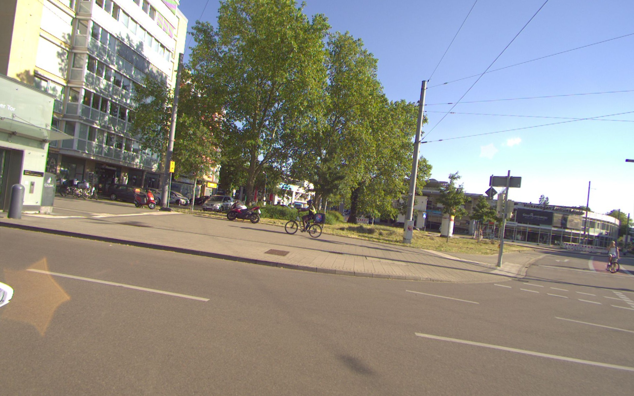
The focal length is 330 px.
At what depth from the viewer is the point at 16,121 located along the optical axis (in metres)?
10.9

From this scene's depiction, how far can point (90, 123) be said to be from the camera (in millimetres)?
27620

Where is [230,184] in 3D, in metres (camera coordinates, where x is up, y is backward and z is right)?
(4.38, -66.05, -17.88)

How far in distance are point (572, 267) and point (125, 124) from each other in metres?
38.5

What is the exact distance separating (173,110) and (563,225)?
67.8 m

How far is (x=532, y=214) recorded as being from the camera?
60089 mm

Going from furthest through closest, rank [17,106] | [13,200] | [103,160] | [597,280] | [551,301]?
[103,160] → [597,280] → [17,106] → [13,200] → [551,301]

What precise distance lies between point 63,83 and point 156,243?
25.9m

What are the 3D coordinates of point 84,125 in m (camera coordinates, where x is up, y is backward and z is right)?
(6.48, -27.11, -19.51)

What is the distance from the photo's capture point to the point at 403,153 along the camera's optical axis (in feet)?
124

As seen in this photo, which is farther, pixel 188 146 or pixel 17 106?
pixel 188 146

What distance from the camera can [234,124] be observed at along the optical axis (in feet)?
124

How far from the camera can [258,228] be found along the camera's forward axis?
17240 mm

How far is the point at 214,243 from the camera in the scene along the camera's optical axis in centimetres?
1042

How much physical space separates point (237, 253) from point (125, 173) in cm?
3172

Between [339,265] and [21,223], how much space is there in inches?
356

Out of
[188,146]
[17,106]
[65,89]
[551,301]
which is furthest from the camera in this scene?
[65,89]

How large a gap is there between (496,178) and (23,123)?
19.6m

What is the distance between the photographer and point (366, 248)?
1506 centimetres

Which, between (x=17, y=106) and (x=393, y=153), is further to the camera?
(x=393, y=153)

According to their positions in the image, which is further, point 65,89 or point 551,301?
point 65,89

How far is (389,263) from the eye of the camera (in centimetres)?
1174

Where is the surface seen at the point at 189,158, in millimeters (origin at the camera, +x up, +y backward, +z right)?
(3156, -21878, -8669)
